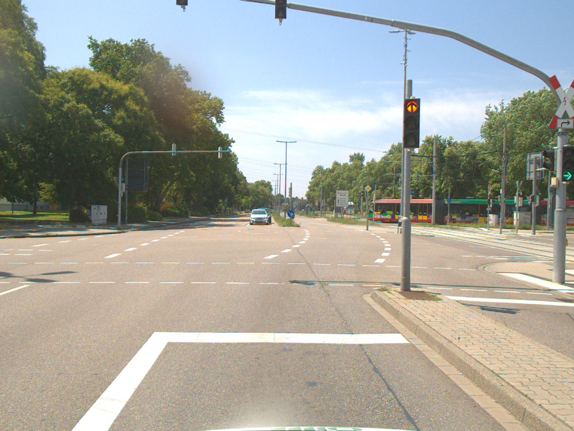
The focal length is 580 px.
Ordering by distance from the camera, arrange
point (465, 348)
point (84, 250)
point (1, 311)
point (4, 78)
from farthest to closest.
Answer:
point (4, 78) → point (84, 250) → point (1, 311) → point (465, 348)

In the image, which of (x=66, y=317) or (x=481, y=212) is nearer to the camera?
(x=66, y=317)

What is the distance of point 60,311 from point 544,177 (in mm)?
81185

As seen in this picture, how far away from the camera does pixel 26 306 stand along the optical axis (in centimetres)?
884

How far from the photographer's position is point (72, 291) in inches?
414

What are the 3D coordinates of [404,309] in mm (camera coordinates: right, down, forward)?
(1644, 1254, 8122)

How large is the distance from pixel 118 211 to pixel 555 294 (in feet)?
141

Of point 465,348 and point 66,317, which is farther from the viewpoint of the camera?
point 66,317

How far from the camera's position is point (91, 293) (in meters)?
10.2

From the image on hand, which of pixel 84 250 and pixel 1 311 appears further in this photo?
pixel 84 250

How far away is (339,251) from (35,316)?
567 inches

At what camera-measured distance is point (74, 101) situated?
1663 inches

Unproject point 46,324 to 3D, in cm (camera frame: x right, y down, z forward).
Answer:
(-316, 137, 760)

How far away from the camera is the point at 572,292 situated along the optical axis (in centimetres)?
1219

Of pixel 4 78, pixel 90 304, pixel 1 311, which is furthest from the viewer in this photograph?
pixel 4 78

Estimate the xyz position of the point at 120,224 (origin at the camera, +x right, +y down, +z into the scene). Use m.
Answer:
(-11.86, 0.61, 41.22)

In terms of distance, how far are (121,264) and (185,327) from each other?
861 cm

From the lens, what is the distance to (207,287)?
11.2 metres

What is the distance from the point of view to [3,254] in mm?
18569

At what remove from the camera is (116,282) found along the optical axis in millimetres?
11822

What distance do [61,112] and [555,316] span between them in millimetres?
40324

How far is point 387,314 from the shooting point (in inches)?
336

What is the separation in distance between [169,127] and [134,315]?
45.4 metres
